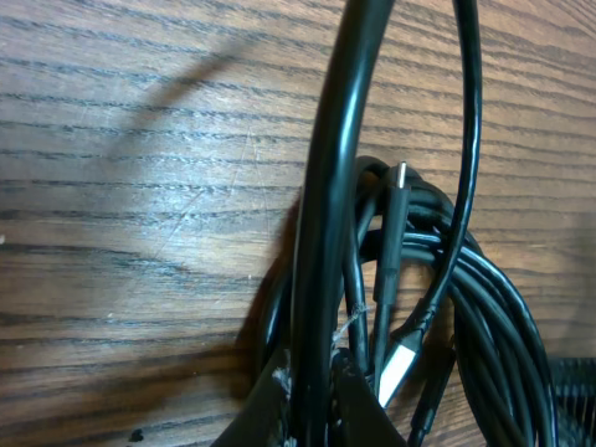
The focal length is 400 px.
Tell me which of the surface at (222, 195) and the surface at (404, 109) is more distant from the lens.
the surface at (404, 109)
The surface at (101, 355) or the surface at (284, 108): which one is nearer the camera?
the surface at (101, 355)
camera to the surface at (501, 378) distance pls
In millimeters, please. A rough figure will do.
roughly 127mm
